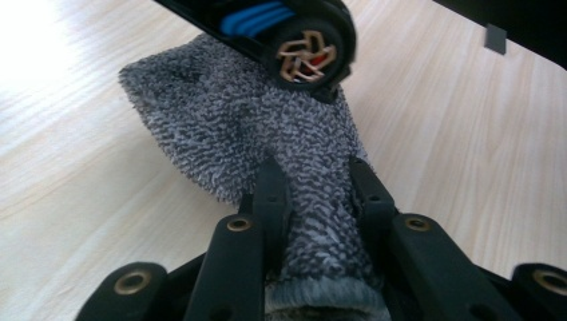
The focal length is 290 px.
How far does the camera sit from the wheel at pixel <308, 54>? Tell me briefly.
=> The wheel at pixel <308, 54> is at a depth of 0.079 m.
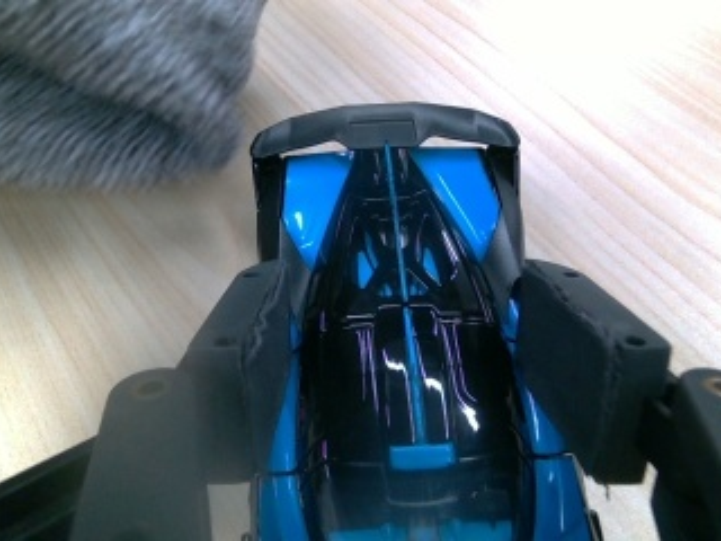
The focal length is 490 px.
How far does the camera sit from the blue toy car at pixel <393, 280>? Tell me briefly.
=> The blue toy car at pixel <393, 280> is at a depth of 0.093 m.
